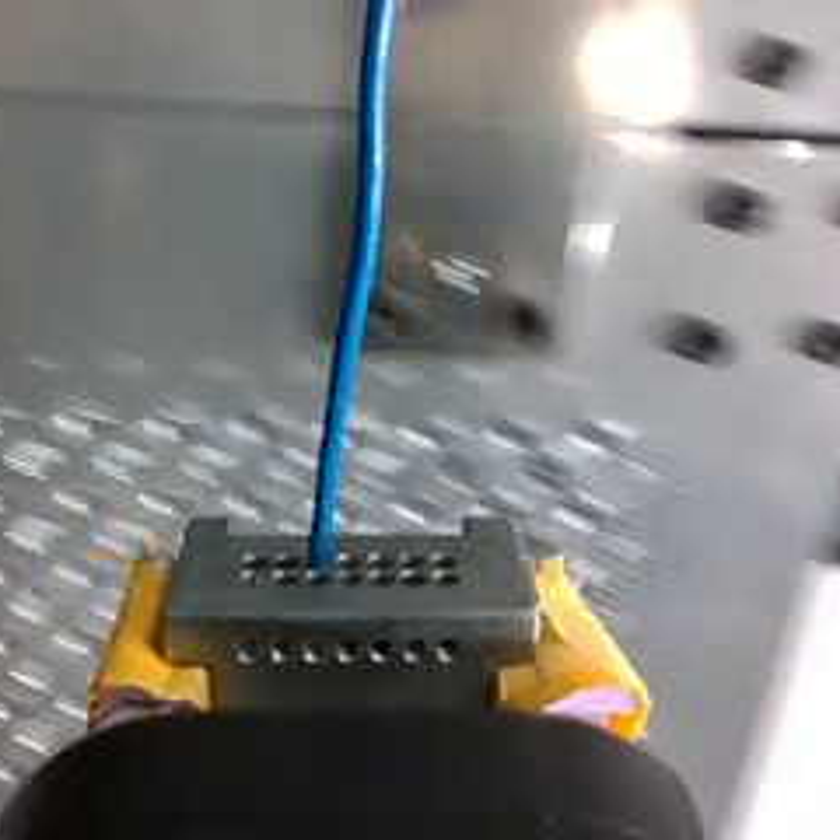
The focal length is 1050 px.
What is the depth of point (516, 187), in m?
0.22
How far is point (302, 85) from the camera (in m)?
0.21
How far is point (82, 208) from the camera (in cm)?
21.9
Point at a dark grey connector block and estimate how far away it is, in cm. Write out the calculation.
Location: (383, 631)
Edges: (166, 614), (537, 614)
Size in the image = 537 - 166 = 371 px
True size ≈ 4.0 cm
Distance from the camera = focal length * true size / size in the image = 1050 * 4.0 / 371 = 11.3 cm
